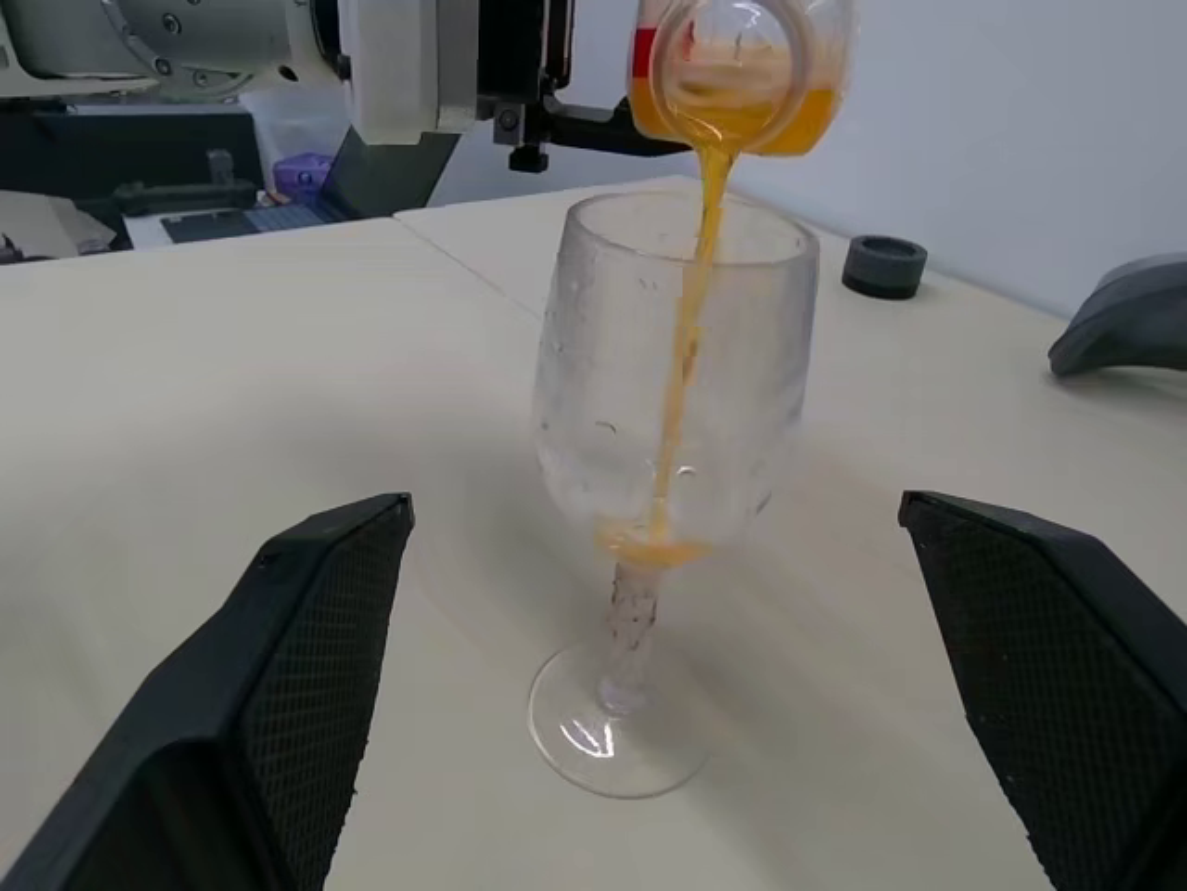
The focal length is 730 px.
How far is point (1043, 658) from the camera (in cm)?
7.3
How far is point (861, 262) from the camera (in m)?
0.62
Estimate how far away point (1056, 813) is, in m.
0.07
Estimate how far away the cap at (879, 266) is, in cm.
60.0
